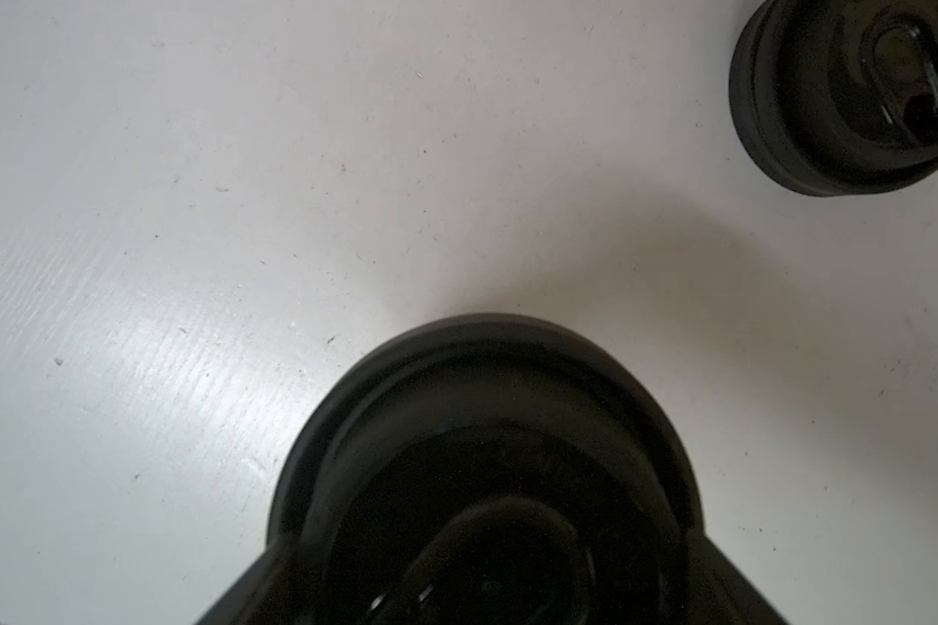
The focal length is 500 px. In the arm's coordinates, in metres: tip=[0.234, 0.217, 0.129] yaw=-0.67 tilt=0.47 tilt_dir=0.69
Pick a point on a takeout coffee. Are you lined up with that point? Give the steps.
Takeout coffee: at (486, 446)
Going straight down, the gripper lands at: (484, 563)
Gap right in the picture: about 0.000 m
Gap up in the picture: about 0.024 m
Picture right, in the arm's axes = (cos(yaw), sin(yaw)) = (cos(-0.67), sin(-0.67)) = (0.784, -0.621)
Picture up, in the arm's axes = (-sin(yaw), cos(yaw)) = (0.621, 0.784)
Move = gap right * picture right + gap up * picture up = 0.000 * (0.784, -0.621) + 0.024 * (0.621, 0.784) = (0.015, 0.019) m
Target = tip + move = (0.234, 0.217) + (0.015, 0.019) = (0.249, 0.236) m
Length of the move = sqrt(0.015^2 + 0.019^2) = 0.024 m
Lined up (within 0.02 m)? 0.024 >= 0.02, so no
